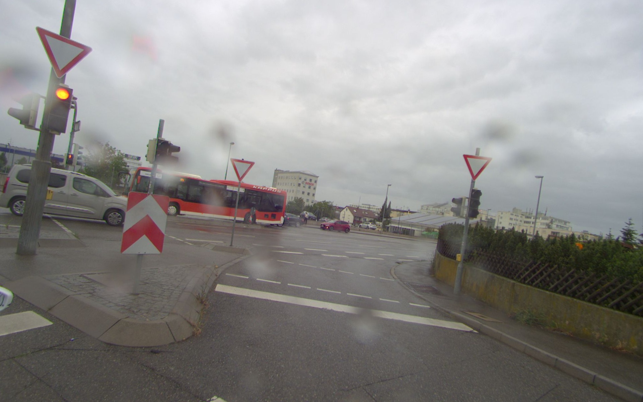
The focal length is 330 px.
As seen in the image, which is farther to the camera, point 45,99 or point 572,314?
point 572,314

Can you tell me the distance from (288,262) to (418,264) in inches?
378

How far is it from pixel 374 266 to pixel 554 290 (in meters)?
7.65

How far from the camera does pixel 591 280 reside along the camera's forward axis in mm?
6443

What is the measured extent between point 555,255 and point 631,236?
1375 inches

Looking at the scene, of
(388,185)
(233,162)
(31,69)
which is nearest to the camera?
(31,69)

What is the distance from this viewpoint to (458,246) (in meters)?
11.5

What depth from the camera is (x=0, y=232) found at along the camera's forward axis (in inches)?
283

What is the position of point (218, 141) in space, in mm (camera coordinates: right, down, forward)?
(-3465, -2187, 10934)

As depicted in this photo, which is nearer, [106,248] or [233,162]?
[106,248]

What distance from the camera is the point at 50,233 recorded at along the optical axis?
8109 mm

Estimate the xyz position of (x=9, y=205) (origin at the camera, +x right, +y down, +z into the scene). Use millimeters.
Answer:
(-10831, -163, 11433)

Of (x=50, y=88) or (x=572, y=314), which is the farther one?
(x=572, y=314)

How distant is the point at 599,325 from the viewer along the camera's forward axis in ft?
20.0

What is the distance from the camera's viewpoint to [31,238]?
19.9 ft

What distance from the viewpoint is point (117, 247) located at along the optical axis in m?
8.53

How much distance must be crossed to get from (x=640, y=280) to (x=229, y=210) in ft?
76.7

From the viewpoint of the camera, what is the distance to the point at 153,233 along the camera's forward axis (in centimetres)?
424

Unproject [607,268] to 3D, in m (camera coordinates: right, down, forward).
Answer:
(5.53, 1.09, 6.42)

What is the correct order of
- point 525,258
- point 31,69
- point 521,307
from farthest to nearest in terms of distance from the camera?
point 525,258
point 521,307
point 31,69

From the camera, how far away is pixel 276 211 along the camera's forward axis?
28.0m

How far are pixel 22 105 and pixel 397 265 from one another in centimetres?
1417

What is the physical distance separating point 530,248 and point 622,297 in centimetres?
225
